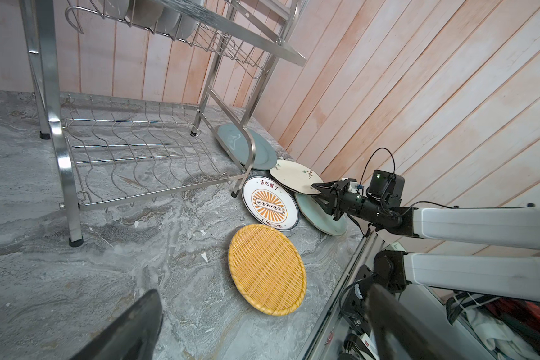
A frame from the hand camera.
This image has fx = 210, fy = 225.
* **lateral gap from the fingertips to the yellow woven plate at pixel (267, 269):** right: 1 centimeter
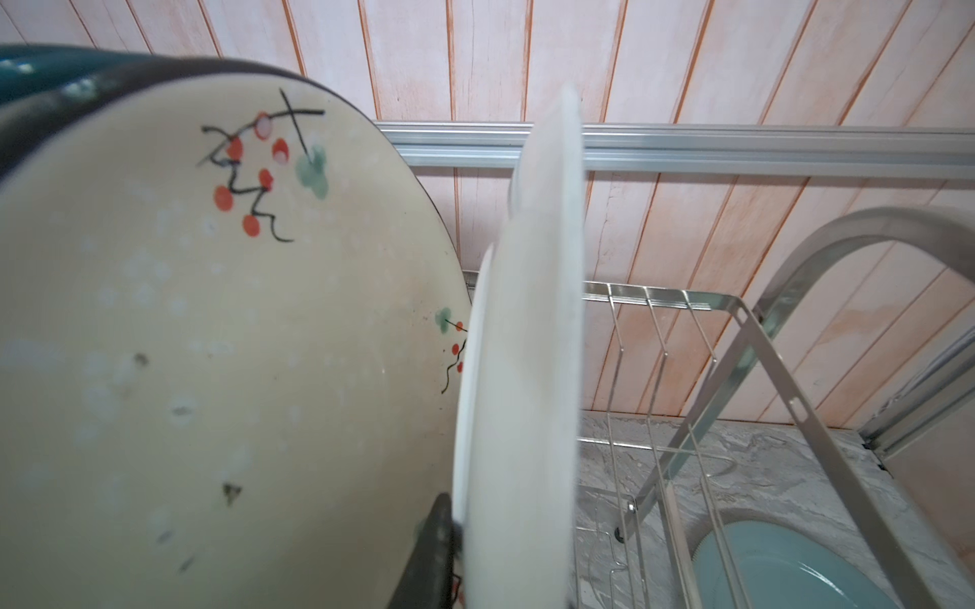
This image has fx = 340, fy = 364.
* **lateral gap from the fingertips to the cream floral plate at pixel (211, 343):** left: 6 centimeters
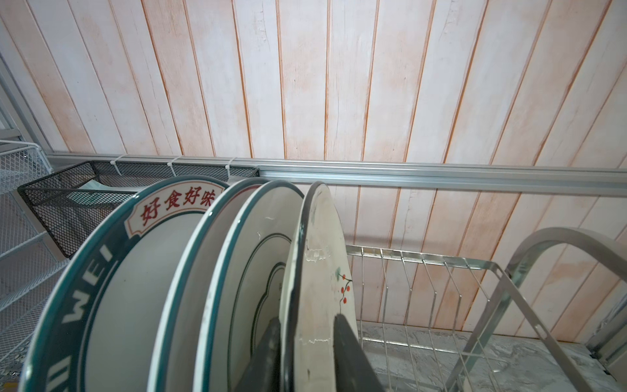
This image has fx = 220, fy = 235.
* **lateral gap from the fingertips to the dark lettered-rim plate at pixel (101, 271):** left: 10 centimeters
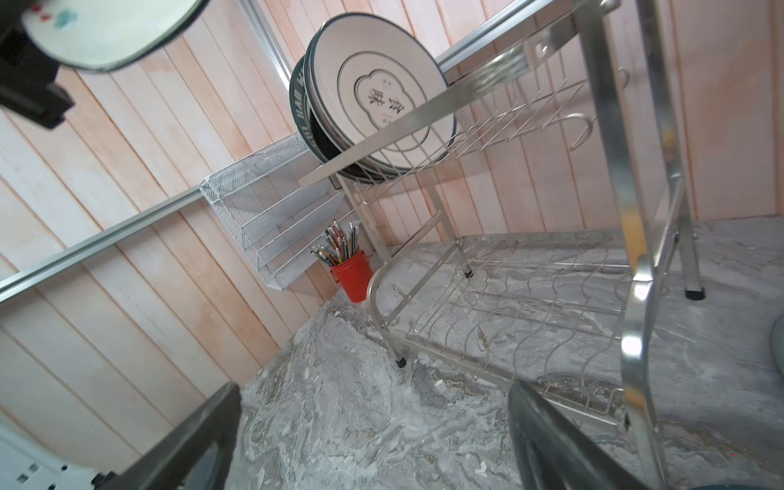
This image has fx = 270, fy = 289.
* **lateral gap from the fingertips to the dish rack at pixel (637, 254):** right: 19 centimeters
